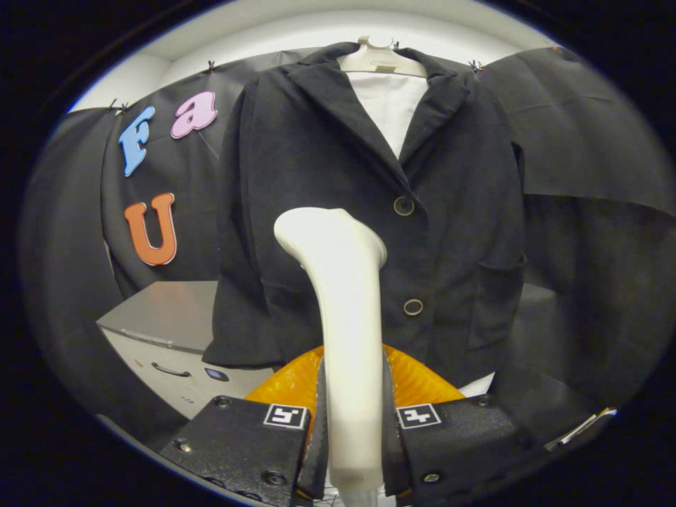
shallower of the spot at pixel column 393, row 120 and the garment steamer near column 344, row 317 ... The garment steamer near column 344, row 317
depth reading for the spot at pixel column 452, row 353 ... 9.9 inches
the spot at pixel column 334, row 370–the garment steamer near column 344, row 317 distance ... 1.3 inches
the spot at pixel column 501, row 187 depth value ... 8.7 inches
